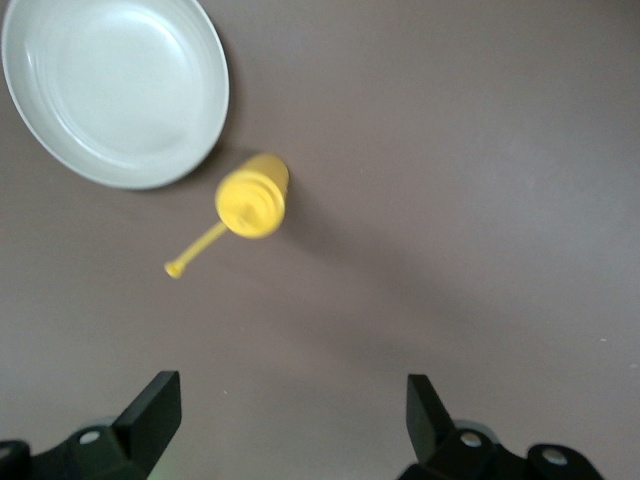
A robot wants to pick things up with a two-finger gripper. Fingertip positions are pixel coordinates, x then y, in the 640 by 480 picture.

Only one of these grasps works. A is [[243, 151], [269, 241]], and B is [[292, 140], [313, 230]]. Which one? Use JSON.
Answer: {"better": "A", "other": "misses"}

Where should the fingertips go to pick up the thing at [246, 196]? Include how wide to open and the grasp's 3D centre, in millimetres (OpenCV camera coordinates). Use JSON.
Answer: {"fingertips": [[211, 173], [293, 222]], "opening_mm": 70, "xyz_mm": [-51, -32, 289]}

